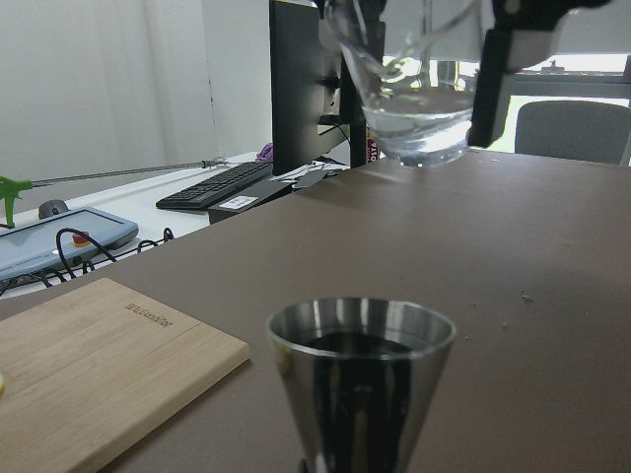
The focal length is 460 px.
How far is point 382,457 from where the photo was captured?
0.337ft

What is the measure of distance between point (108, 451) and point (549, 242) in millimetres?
609

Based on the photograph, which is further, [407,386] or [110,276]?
[110,276]

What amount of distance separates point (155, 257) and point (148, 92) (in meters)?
2.056

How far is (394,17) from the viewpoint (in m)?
0.146

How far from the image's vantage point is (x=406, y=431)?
102mm

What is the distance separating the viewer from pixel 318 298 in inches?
20.92

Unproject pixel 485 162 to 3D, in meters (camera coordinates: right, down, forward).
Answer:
(0.416, -0.189, 1.127)

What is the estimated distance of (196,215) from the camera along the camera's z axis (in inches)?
43.31

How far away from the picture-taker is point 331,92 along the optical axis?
1089mm

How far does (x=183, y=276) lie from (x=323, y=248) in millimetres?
198

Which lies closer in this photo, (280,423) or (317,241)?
(280,423)

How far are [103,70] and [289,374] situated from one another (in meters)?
2.838

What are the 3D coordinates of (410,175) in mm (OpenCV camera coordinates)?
(209, -140, 1016)

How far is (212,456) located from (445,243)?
45.4cm

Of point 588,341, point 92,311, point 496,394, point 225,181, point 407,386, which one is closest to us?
point 407,386

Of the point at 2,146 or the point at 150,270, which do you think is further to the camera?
the point at 2,146

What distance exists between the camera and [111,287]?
532 millimetres

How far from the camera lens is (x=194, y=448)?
1.098 feet

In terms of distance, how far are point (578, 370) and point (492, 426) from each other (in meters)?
0.115

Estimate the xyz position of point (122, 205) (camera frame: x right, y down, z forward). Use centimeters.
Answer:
(-49.8, -8.7, 118.2)

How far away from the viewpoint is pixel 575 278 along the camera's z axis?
1.845 feet

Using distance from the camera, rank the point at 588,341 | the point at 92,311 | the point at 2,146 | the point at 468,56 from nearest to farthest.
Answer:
the point at 468,56, the point at 588,341, the point at 92,311, the point at 2,146
